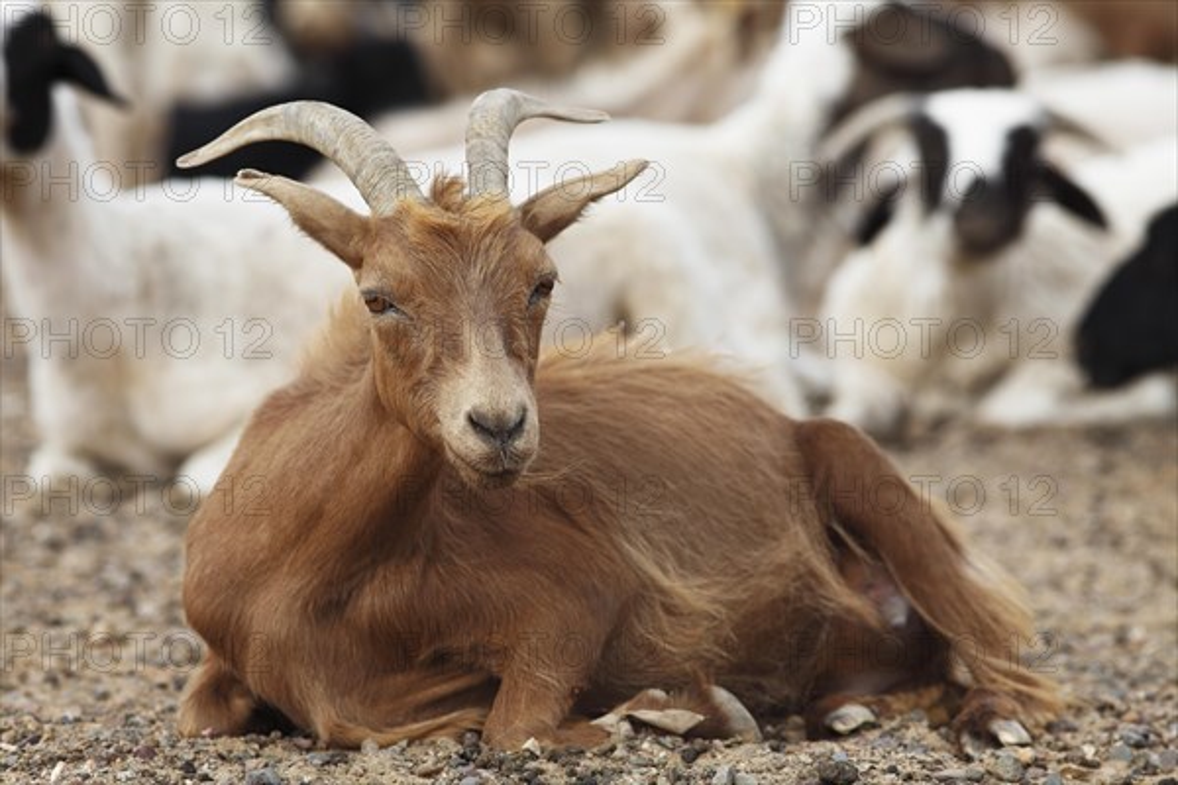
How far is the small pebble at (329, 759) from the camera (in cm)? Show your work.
Opposite edges: (310, 761), (348, 758)
Physical size ~ 8.7 cm
Size in the image = sqrt((348 - 310)**2 + (761 - 758)**2) = 38 px
Focal length ~ 4290 px
Depth = focal length * physical size / size in the image = 4290 * 8.7 / 38 = 982.2 cm
